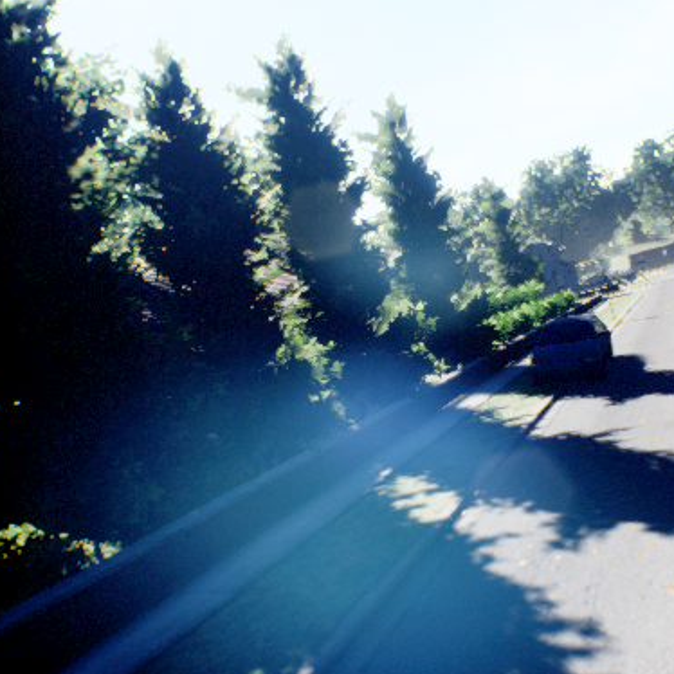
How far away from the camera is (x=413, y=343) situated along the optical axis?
15.8 m

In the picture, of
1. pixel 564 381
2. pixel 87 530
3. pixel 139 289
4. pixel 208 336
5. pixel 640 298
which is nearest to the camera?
pixel 87 530

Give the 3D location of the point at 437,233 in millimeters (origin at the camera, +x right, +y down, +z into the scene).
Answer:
(3732, -3779, 20799)

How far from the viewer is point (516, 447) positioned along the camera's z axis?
1053 centimetres

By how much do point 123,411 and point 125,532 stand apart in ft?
5.47

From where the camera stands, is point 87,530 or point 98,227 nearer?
point 87,530

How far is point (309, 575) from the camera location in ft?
23.4

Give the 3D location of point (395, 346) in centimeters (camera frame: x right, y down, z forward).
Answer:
(164, 27, 1548)

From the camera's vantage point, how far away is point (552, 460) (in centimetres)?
916

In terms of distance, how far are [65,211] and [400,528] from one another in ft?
21.3

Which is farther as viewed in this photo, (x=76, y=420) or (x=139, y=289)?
(x=139, y=289)

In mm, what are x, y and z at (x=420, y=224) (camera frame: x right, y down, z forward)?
(3060, -3999, 20319)

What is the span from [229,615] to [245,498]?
2975 millimetres

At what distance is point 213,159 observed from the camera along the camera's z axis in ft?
39.7

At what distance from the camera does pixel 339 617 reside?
585cm

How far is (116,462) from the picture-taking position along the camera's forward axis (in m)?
8.03

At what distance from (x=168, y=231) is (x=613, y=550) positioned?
996 centimetres

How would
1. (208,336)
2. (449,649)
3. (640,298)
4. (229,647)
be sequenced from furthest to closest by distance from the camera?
1. (640,298)
2. (208,336)
3. (229,647)
4. (449,649)

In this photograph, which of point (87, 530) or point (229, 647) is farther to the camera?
point (87, 530)

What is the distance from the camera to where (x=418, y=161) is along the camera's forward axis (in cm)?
2205

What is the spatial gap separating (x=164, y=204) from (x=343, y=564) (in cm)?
831

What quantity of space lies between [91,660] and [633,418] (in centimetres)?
912

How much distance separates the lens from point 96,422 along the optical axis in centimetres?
885
